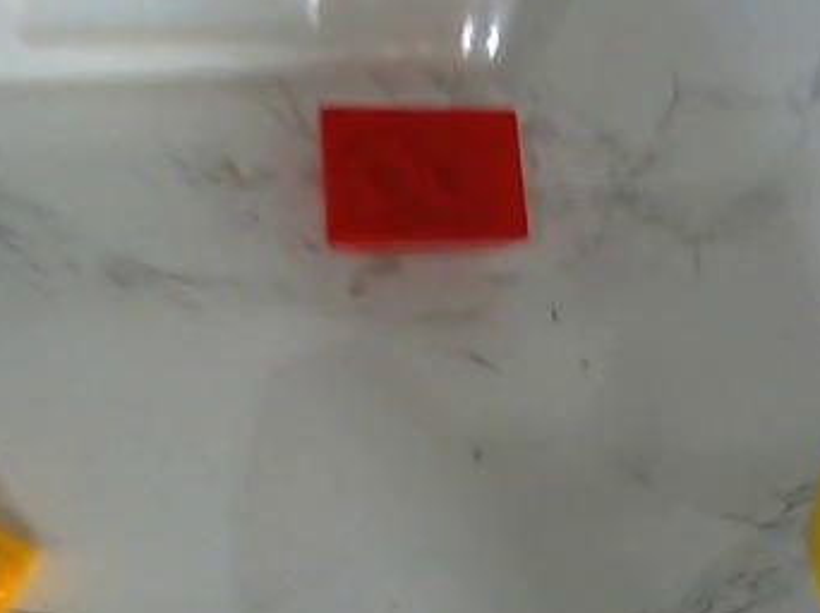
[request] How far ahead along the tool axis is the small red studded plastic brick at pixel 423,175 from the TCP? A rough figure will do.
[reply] about 12 centimeters
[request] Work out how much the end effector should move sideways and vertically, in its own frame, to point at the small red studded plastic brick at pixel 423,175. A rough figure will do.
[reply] 1 centimeter to the right, then 3 centimeters down
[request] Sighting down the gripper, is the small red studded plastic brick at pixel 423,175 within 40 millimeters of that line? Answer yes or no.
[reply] yes
